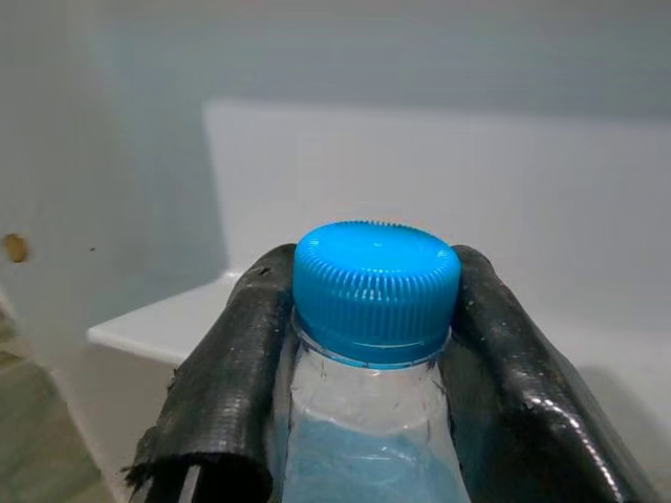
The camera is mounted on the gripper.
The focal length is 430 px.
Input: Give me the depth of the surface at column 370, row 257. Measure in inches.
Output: It's roughly 2.7 inches from the lens.
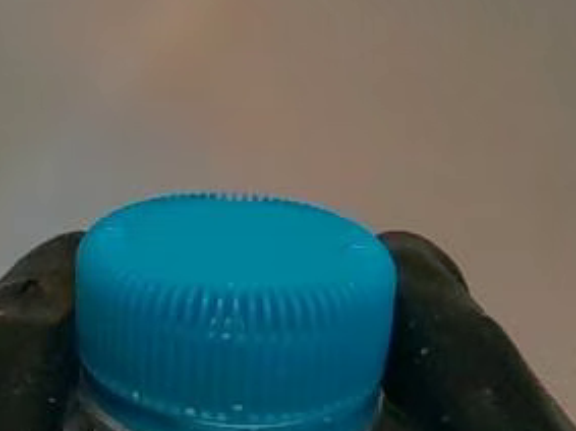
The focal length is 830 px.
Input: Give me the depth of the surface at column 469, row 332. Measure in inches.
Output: It's roughly 2.9 inches from the lens.
